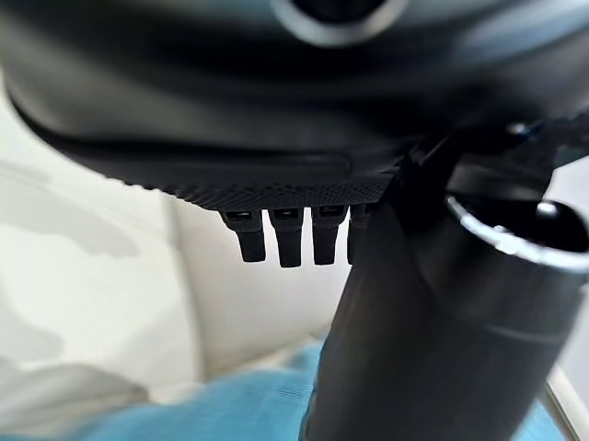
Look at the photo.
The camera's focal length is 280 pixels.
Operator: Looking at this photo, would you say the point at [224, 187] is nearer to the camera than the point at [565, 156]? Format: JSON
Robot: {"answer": false}
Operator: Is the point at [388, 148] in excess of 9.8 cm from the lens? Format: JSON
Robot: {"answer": false}
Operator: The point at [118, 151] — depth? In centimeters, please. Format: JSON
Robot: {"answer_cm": 6.1}
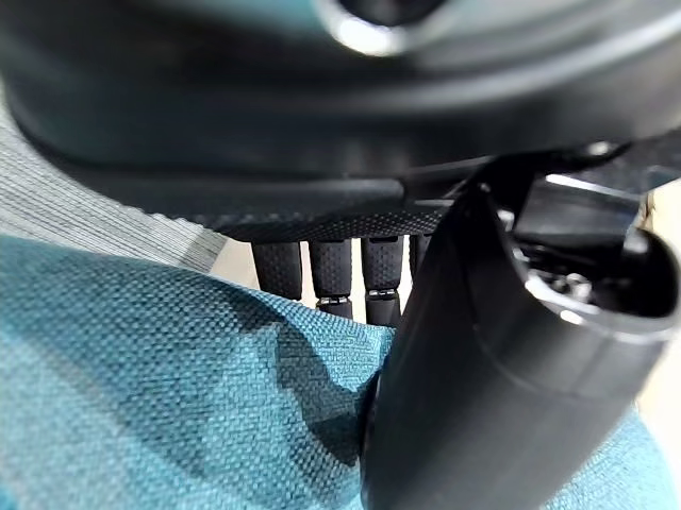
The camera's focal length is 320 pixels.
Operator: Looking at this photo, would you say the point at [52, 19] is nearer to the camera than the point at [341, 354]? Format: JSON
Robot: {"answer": true}
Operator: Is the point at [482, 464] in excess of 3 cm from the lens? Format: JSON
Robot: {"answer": true}
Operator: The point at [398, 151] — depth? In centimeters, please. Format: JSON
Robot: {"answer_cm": 5.2}
